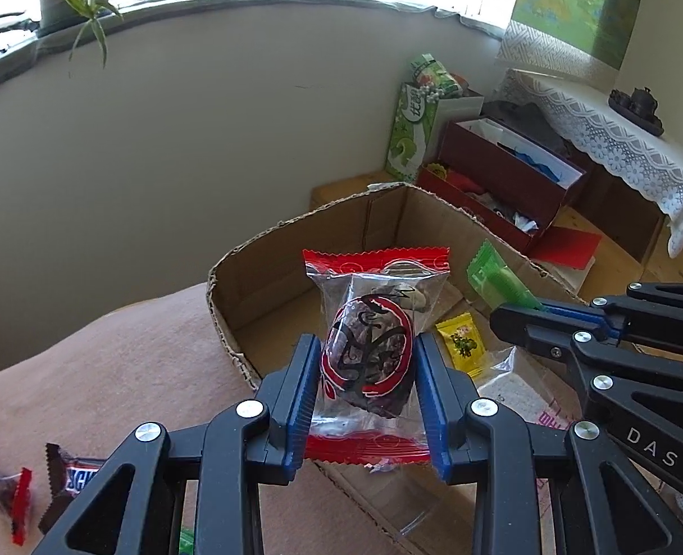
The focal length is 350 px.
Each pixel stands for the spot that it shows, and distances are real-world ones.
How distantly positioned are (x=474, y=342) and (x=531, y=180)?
526mm

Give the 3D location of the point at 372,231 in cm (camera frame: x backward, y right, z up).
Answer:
(-25.8, 2.3, 3.4)

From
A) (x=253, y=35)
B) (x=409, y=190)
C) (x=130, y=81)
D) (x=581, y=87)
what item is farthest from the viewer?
(x=581, y=87)

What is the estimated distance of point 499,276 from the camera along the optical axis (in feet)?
0.477

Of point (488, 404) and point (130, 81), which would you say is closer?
point (488, 404)

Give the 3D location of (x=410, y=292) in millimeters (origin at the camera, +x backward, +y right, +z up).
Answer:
(-115, 23, -5)

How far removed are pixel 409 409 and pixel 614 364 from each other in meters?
0.072

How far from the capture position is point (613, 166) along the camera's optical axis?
0.701 meters

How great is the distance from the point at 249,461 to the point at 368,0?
2.343 ft

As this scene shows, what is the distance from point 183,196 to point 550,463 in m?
0.656

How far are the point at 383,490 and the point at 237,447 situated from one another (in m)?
0.124

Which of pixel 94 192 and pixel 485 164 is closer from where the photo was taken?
pixel 94 192

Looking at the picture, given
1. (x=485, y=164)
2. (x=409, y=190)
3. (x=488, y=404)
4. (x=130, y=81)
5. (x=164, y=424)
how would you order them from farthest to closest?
(x=485, y=164), (x=130, y=81), (x=409, y=190), (x=164, y=424), (x=488, y=404)

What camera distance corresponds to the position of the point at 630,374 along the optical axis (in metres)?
0.082

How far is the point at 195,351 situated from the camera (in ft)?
0.676

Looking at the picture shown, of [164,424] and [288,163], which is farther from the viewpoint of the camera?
[288,163]

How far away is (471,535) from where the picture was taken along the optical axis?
137mm

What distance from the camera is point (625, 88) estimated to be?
1.268 metres

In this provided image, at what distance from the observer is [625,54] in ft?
3.776

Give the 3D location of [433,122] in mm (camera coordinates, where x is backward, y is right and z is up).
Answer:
(-674, 195, 334)

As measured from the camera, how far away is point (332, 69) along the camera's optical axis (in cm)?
58.2

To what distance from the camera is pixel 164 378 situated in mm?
190

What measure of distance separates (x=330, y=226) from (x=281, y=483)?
0.177 meters
